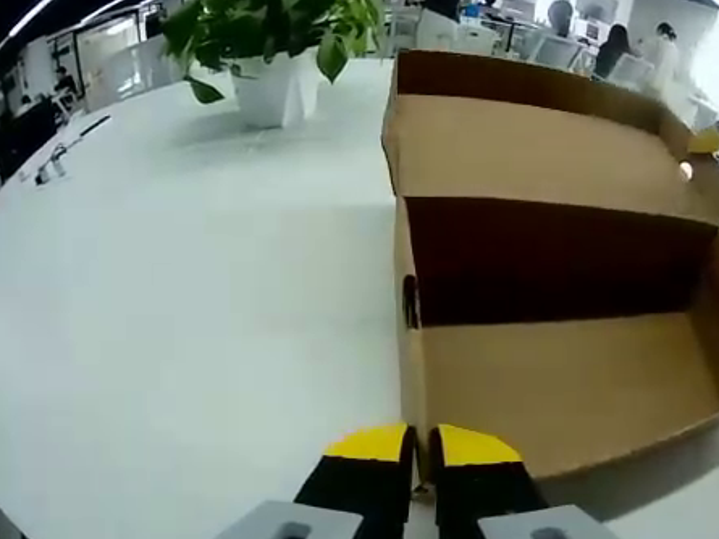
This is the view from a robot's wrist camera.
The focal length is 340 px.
Q1. nearer the camera? the shoe box near (588, 381) or the tabletop near (181, 302)
Tell me briefly.
A1. I'd say the shoe box.

Q2. Estimate the distance between the camera and the point at (256, 275). Tell me briefly.
A2. It's 28.8 cm away.

Q3. How much extra depth does the point at (172, 49) have over the point at (685, 254)? Tell me briefly.
A3. The point at (172, 49) is farther by 14.5 cm.

Q4. If I'm looking through this camera, how far away is the point at (272, 260)? Tell me briefly.
A4. Looks like 29.9 cm.

Q5. Between the tabletop near (181, 302) and the shoe box near (588, 381), what's the distance? Tell me briefly.
A5. About 32.2 cm apart.

Q6. Quick one: depth of the point at (488, 29)? Tell me briefly.
A6. Approximately 225.9 cm.

Q7. Depth estimate for the point at (480, 36), please. Tell me briefly.
A7. The camera is 231.5 cm from the point at (480, 36).

Q8. What distance is the point at (138, 310) from the camera at? Tell me briefly.
A8. Looks like 26.5 cm.

